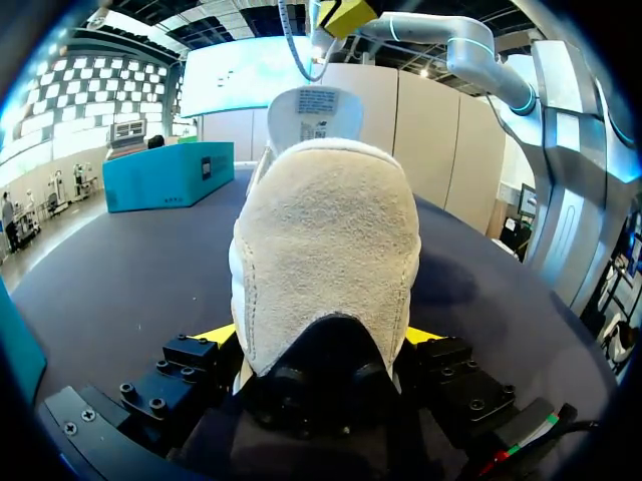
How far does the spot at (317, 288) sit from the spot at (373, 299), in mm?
18 mm
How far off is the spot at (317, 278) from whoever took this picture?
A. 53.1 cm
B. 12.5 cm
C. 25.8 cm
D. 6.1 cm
D
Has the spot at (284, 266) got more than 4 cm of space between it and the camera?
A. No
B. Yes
B
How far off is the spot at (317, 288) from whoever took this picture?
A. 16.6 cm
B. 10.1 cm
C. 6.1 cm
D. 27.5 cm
C
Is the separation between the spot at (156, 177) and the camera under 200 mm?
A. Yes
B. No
B
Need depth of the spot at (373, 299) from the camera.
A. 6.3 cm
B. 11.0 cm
A
